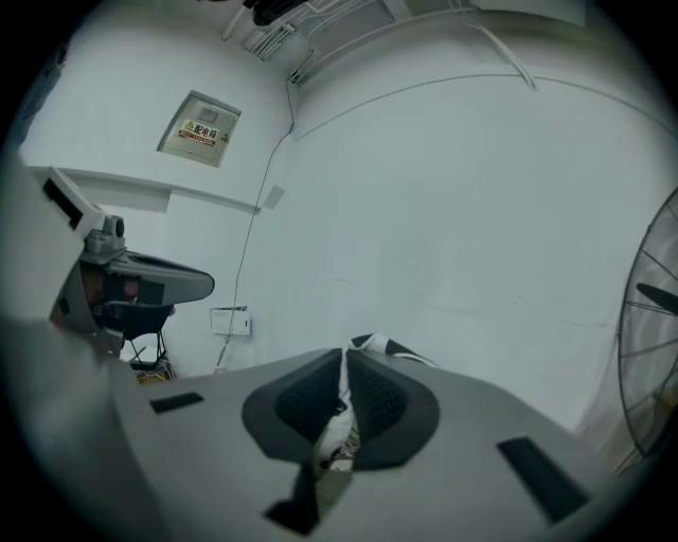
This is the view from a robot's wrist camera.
**Question:** I'd like the distance from the camera to the point at (253, 313).
**Answer:** The photo places the point at (253, 313) at a depth of 1.170 meters.

**Question:** Roughly how far is the point at (295, 164) from the point at (253, 313) in the actual scene?
**Answer:** The direct distance between the point at (295, 164) and the point at (253, 313) works out to 1.242 meters.

**Question:** Depth ordering question: the point at (260, 293) in front of the point at (410, 212) relative to the camera? Write 1 for yes and 0 for no.
**Answer:** 0

**Question:** Quick one: depth of the point at (262, 314)?
**Answer:** The point at (262, 314) lies at roughly 1.165 meters from the camera.

**Question:** How far apart are the point at (260, 293) and the point at (313, 128) in real space, point to point?
**Answer:** The segment joining the point at (260, 293) and the point at (313, 128) has a length of 1.417 meters.

**Question:** How far into the scene is the point at (210, 204), counting from the camera?
**Answer:** From where the picture was taken, the point at (210, 204) is about 0.893 meters away.

**Question:** Does the point at (295, 164) lie beyond 0.6 meters of the camera? Write 1 for yes and 0 for no.
**Answer:** 1

**Question:** Please report the distance between the lens and the point at (313, 128).
**Answer:** From the viewpoint of this photo, the point at (313, 128) is 1.051 meters away.

